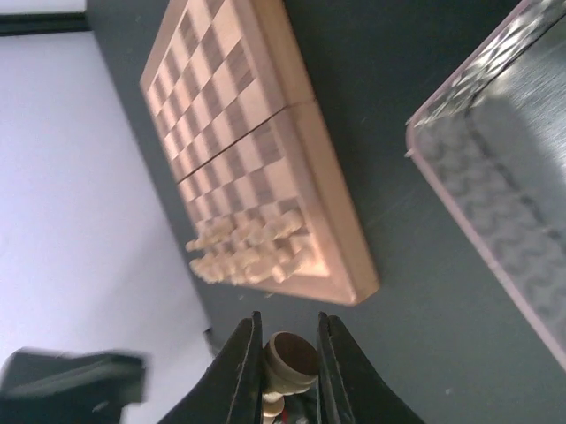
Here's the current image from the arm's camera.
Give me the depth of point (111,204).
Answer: approx. 0.726 m
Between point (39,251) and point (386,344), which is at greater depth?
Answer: point (39,251)
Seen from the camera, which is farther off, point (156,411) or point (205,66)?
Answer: point (156,411)
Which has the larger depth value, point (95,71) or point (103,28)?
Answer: point (95,71)
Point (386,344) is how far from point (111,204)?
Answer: approx. 0.644 m
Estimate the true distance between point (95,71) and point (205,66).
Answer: approx. 0.590 m
